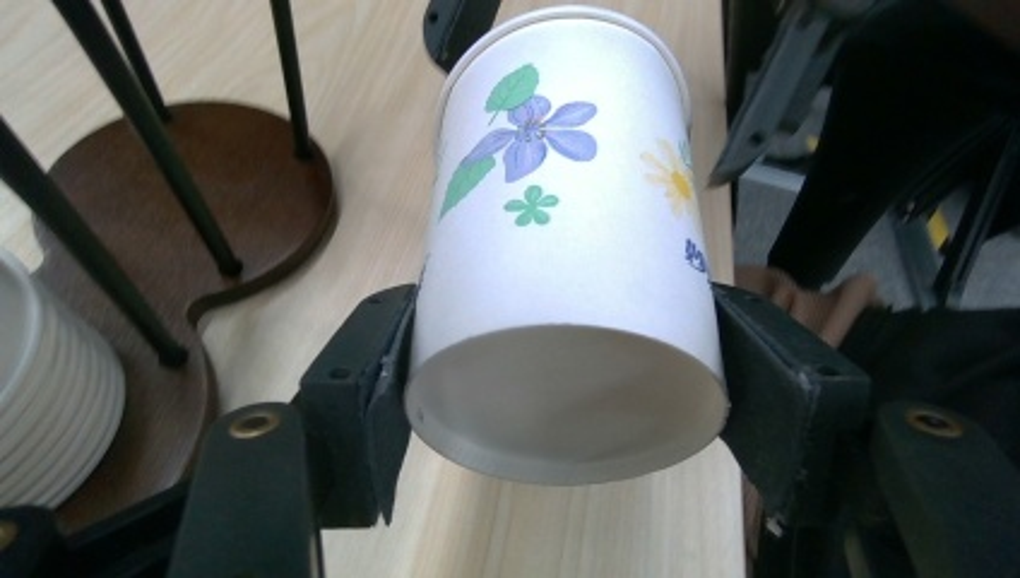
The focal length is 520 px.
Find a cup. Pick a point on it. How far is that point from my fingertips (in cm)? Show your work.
Where the fingertips would meet: at (555, 323), depth: about 11.4 cm
Cup: at (566, 278), depth: about 6.7 cm
Ahead = object depth - fingertip depth = 6.7 - 11.4 = -4.7 cm
Right of the fingertips: about -0.2 cm
Down from the fingertips: about -0.9 cm
Total distance = sqrt(ahead^2 + right^2 + down^2) = sqrt((-4.7)^2 + (-0.2)^2 + (-0.9)^2) = 4.8 cm
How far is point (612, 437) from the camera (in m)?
0.083
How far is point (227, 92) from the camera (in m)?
0.258
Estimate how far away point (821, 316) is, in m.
0.312
